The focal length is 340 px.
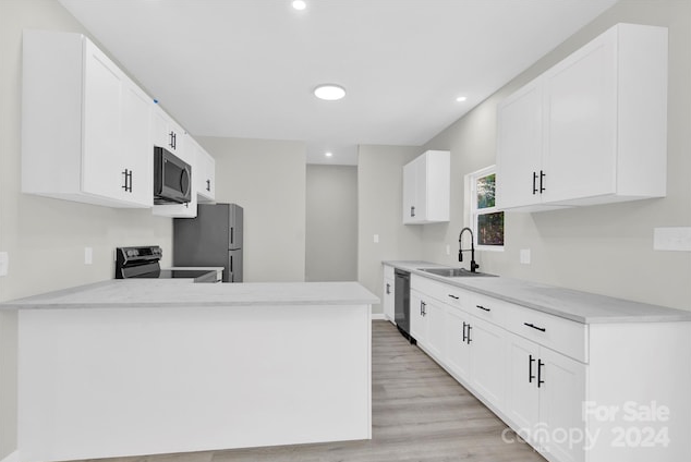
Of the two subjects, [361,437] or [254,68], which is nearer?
[361,437]

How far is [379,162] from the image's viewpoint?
535 centimetres

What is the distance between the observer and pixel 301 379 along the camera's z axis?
1988 mm

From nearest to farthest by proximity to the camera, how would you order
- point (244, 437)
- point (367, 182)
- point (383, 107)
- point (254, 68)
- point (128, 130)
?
point (244, 437) → point (128, 130) → point (254, 68) → point (383, 107) → point (367, 182)

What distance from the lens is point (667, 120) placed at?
1.82 meters

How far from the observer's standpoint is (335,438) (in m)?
2.00

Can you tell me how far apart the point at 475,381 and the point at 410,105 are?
2.77 meters

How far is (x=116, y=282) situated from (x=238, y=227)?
203cm

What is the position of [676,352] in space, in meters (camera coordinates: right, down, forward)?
(1.58, 0.58, 1.64)

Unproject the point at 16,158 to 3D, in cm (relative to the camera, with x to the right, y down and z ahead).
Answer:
(-174, -38, 181)

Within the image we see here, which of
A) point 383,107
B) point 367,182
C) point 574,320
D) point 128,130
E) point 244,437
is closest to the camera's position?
point 574,320

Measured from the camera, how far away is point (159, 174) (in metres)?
2.66

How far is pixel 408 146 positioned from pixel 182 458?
4757 millimetres

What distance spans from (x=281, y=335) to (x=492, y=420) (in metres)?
1.58

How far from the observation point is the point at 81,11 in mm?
2227

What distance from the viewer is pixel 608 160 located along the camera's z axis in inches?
70.7

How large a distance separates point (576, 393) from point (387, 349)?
237 centimetres

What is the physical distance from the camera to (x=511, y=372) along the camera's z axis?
7.07ft

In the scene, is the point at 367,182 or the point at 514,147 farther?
the point at 367,182

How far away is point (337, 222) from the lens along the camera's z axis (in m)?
6.88

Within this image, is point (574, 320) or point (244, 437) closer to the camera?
point (574, 320)

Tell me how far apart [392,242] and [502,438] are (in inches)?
134

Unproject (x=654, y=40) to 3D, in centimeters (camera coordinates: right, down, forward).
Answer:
(162, -100, 180)
